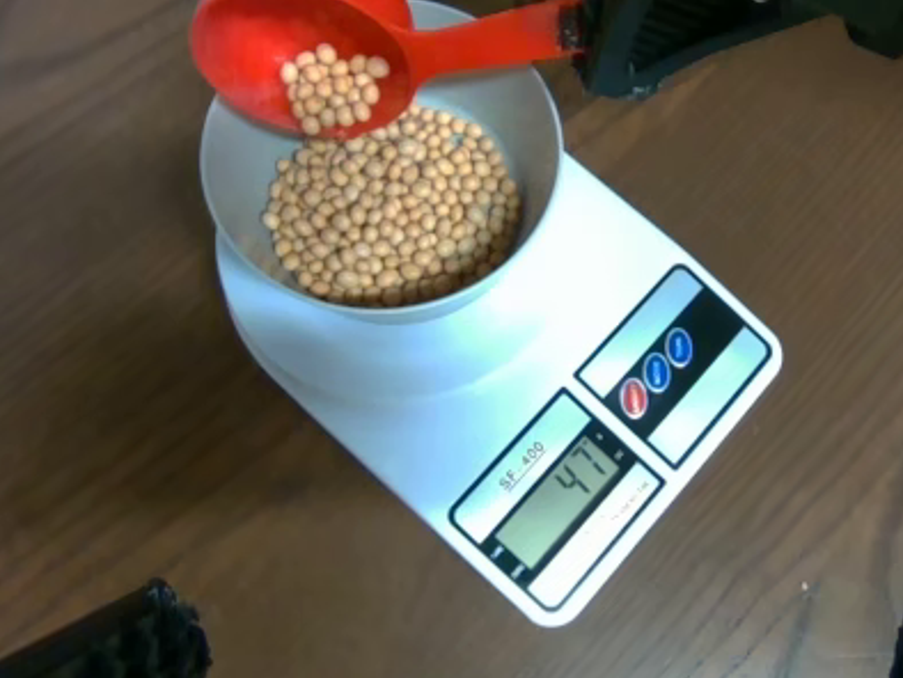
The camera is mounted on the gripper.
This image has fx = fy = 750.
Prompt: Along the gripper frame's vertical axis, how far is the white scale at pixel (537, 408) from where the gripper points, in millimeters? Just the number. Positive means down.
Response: 69

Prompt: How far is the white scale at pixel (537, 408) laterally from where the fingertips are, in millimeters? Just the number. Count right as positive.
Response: -5

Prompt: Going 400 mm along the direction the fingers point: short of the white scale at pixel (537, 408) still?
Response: nope

